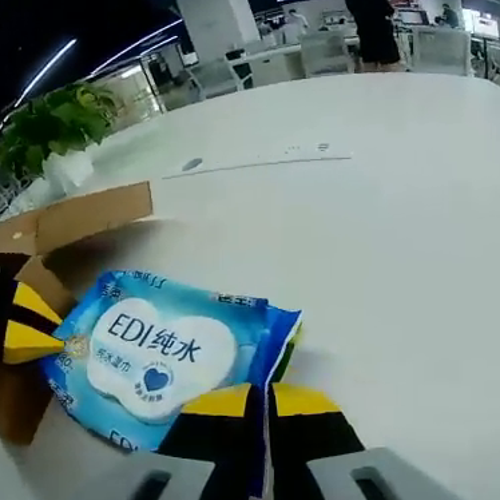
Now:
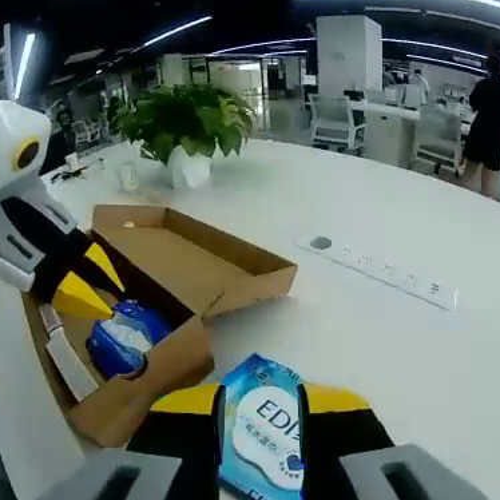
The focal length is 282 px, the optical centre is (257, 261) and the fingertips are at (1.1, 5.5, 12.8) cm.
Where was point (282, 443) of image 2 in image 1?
[137, 358]
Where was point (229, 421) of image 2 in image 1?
[84, 354]
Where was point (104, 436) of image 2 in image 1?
[1, 427]
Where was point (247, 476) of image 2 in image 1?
[106, 413]
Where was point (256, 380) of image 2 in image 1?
[110, 300]
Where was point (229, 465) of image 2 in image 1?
[89, 408]
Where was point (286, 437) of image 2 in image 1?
[141, 349]
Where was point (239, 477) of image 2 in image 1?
[100, 419]
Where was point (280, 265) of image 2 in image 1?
[128, 187]
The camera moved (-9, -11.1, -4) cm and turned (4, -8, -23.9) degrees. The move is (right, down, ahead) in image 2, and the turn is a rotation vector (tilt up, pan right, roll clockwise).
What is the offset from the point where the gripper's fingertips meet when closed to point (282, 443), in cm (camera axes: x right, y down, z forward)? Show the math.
In image 1: (137, 358)
Lens distortion: too large to triangulate
Depth ≈ 19.6 cm
Right of the camera ≈ 2.1 cm
Down from the camera ≈ 14.9 cm
Offset = (right, down, depth) − fingertips = (2.1, 14.9, 19.6) − (1.1, 5.5, 12.8) = (1.0, 9.4, 6.8) cm
If I closed now, would that point be between the fingertips? no
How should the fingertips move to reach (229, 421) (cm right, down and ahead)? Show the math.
In image 1: (84, 354)
Lens distortion: too large to triangulate
Depth ≈ 21.3 cm
Right of the camera ≈ -2.4 cm
Down from the camera ≈ 13.7 cm
Offset = (right, down, depth) − fingertips = (-2.4, 13.7, 21.3) − (1.1, 5.5, 12.8) = (-3.5, 8.2, 8.5) cm
If I closed now, would that point be between the fingertips? no
